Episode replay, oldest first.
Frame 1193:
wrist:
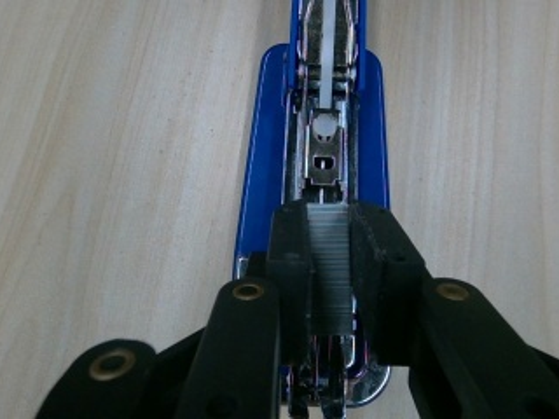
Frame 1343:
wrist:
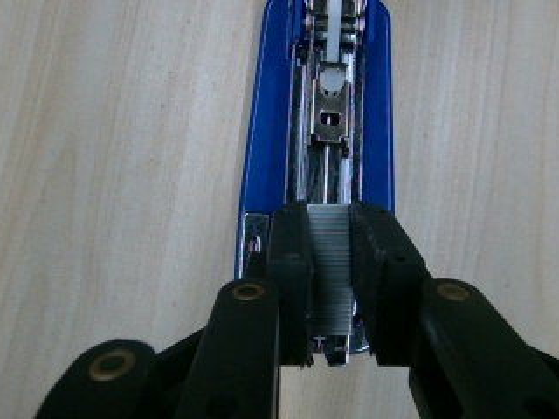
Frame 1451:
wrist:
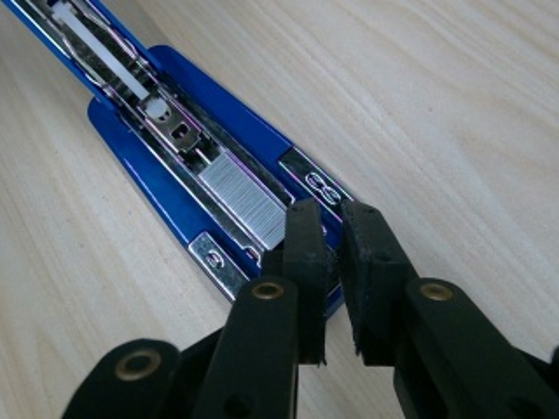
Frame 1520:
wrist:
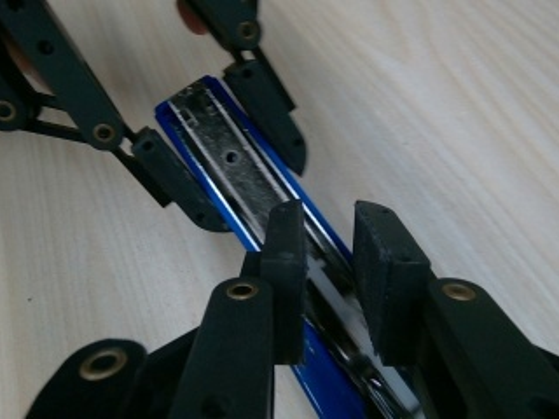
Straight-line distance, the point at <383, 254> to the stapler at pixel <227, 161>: 6.6 cm.
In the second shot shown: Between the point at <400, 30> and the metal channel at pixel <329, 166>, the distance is 8.3 cm.
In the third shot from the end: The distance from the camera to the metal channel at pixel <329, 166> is 10.9 cm.
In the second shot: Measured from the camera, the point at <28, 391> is 14.3 cm away.
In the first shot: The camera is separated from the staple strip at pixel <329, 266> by 9.6 cm.
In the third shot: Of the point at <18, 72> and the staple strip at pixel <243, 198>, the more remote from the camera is the point at <18, 72>.
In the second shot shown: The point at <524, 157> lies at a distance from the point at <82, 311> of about 18.3 cm.
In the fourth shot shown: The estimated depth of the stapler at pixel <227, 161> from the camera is 12.4 cm.
